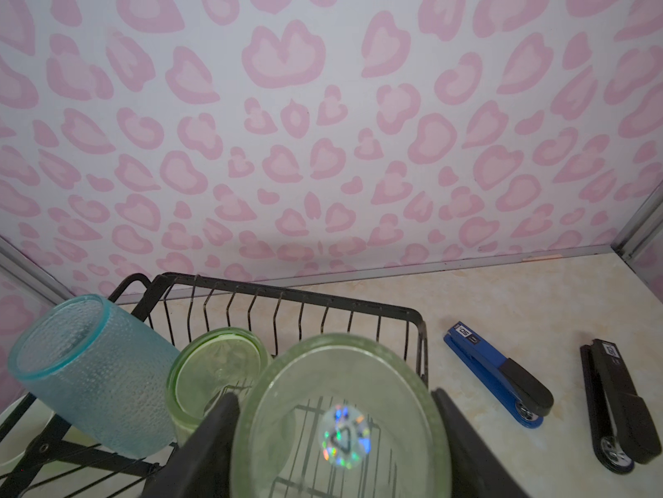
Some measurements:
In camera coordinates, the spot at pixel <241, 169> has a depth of 44.2 cm.
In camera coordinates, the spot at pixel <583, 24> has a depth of 32.6 cm.
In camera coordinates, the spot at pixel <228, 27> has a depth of 32.4 cm.
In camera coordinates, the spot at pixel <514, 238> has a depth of 55.1 cm.
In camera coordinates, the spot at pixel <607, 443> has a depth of 34.6 cm.
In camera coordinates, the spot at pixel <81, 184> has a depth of 44.9 cm.
